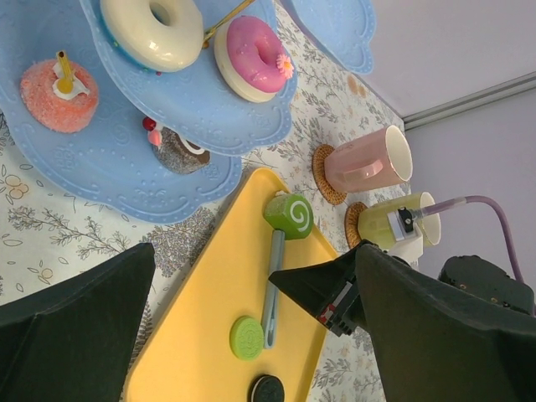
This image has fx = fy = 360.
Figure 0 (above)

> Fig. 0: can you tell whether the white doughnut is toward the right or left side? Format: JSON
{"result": "left"}
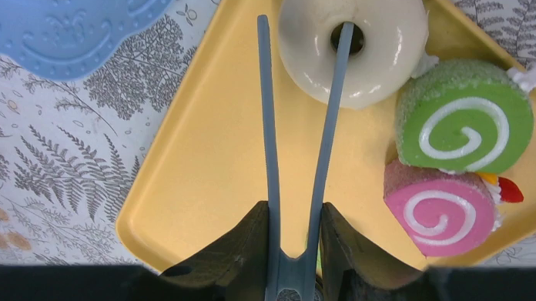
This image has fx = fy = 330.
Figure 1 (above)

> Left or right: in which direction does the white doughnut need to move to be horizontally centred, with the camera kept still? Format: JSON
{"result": "left"}
